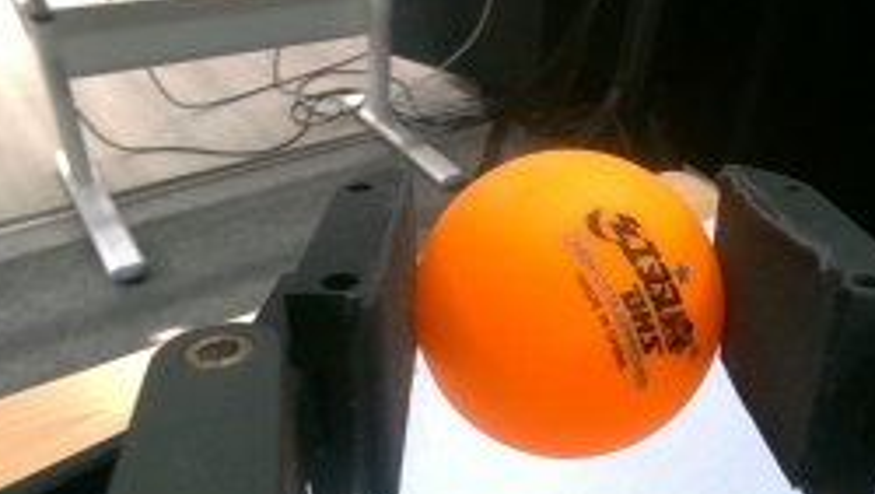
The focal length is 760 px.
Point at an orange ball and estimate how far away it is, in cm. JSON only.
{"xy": [565, 271], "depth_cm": 9.9}
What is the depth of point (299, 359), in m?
0.083
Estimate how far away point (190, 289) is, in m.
1.511
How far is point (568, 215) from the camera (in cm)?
10.2
